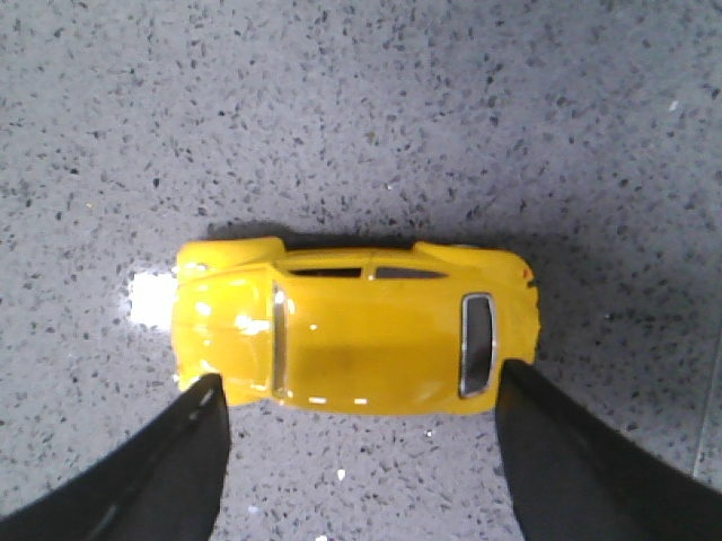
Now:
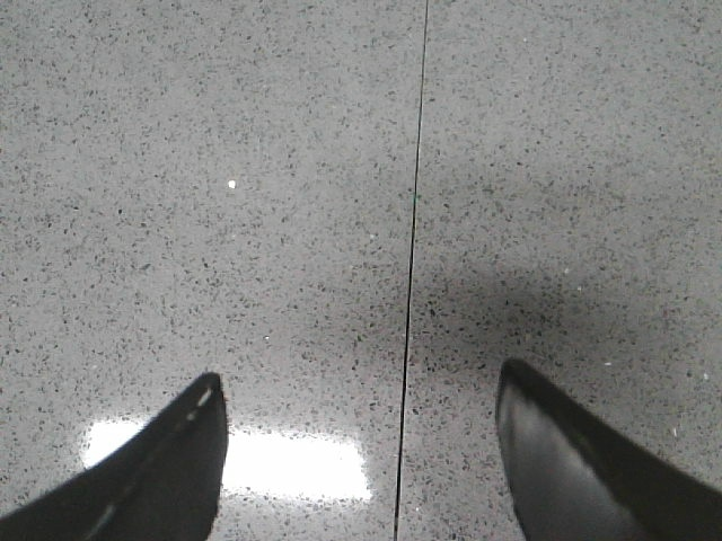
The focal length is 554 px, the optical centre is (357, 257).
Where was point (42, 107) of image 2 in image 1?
out of view
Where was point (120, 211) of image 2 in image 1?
[156, 183]
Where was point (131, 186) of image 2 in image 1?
[174, 134]
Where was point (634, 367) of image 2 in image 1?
out of view
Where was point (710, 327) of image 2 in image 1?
out of view
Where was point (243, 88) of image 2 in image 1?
out of view
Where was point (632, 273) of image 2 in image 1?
out of view
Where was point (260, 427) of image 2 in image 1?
out of view
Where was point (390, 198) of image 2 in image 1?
[698, 180]
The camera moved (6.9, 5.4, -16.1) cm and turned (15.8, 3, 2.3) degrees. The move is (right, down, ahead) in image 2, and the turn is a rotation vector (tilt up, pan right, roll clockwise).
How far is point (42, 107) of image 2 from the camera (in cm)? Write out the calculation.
Same point in image 1: out of view, so can't triangulate
Depth ≈ 34.0 cm
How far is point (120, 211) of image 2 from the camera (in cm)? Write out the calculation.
Same point in image 1: (156, 183)
Lens distortion: small
Without the rotation = (156, 183) rotated by (-15.8, -3, -2.3) degrees = (122, 346)
Shift in y = 346 − 211 = 135 px
Pixels from centre = 346 − 257 = 89 px
Depth = (focal length × move down − pixels from centre × move ahead) ÷ shift = (554 × 5.4 − 89 × (-16.1)) ÷ 135 = (2991.6 − (-1432.9)) ÷ 135 = 4424.5 ÷ 135 = 32.8 cm
